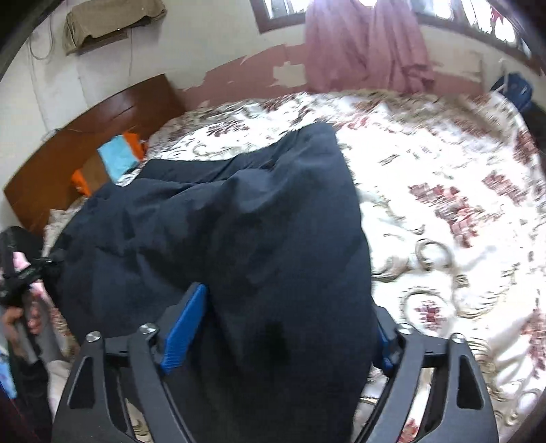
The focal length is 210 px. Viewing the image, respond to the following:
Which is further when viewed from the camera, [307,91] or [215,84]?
[215,84]

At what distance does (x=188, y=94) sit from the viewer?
128.8 cm

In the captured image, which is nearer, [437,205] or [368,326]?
[368,326]

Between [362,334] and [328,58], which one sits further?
[328,58]

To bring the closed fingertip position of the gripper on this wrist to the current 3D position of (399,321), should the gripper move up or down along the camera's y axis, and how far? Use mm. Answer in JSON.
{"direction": "down", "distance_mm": 46}

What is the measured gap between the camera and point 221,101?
4.102 feet

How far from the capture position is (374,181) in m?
0.271

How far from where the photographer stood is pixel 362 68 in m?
0.709

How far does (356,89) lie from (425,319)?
1.057 m

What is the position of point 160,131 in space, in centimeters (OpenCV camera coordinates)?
(-77.3, -67.6, 117.2)

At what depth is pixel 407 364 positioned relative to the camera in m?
0.049

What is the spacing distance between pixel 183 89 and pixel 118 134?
0.640 metres

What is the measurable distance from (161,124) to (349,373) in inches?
65.55

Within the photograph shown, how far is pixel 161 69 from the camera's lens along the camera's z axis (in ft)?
3.640

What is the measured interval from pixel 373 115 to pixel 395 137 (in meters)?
0.233

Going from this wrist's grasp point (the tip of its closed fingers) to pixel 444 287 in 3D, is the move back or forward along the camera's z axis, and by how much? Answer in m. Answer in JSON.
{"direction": "forward", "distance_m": 0.036}

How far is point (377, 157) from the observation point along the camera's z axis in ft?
0.996

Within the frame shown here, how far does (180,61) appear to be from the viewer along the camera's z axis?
1.063 metres

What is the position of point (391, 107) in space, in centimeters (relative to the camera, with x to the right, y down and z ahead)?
(42.5, -44.3, 57.2)

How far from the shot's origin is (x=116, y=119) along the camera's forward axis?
3.034ft

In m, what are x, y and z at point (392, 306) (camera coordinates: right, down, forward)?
(0.107, 0.069, 0.158)

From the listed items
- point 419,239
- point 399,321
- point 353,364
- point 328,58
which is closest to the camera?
point 353,364

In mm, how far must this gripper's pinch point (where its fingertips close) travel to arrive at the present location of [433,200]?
281

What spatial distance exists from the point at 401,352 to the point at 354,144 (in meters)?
0.346

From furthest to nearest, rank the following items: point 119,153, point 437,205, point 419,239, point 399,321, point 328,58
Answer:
point 119,153 > point 328,58 > point 437,205 > point 419,239 > point 399,321

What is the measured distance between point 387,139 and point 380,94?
25.29 inches

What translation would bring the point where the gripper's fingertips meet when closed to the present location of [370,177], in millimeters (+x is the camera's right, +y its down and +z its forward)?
(139, -114, 147)
